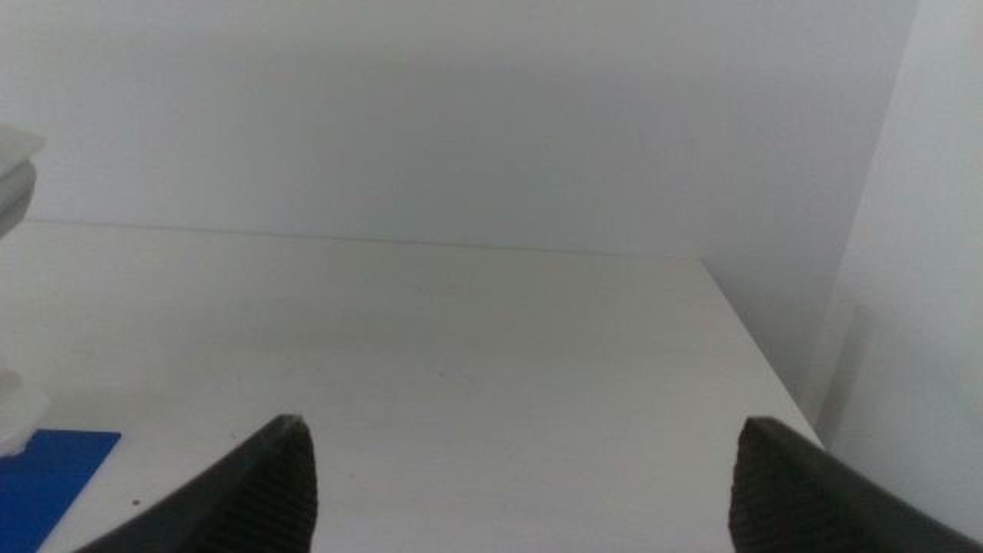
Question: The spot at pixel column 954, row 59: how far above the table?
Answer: Approximately 8.2 inches

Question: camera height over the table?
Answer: Approximately 10.0 inches

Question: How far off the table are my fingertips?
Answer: Approximately 6.9 inches

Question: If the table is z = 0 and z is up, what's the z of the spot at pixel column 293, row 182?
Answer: Approximately 2.1 inches

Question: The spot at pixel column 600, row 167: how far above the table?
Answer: Approximately 3.4 inches

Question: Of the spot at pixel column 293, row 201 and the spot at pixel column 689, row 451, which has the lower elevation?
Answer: The spot at pixel column 689, row 451

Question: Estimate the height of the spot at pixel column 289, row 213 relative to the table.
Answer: Approximately 0.9 inches

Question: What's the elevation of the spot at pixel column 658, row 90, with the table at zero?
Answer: Approximately 6.3 inches

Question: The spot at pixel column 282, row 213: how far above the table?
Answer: Approximately 0.9 inches

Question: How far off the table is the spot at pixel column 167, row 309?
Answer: Approximately 0.0 inches

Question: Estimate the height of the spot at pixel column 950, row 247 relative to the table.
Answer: Approximately 3.1 inches

